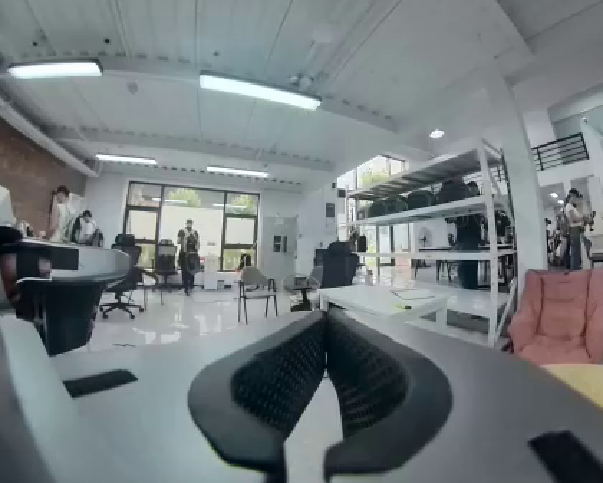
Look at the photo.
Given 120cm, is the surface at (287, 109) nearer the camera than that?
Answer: No
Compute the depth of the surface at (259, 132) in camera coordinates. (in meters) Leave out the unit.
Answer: 3.473
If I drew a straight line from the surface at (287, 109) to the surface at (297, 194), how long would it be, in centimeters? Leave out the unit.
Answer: 392.5
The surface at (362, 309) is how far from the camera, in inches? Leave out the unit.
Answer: 51.7
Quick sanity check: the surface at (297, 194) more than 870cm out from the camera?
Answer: No
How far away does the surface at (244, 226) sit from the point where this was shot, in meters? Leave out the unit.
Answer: 6.386
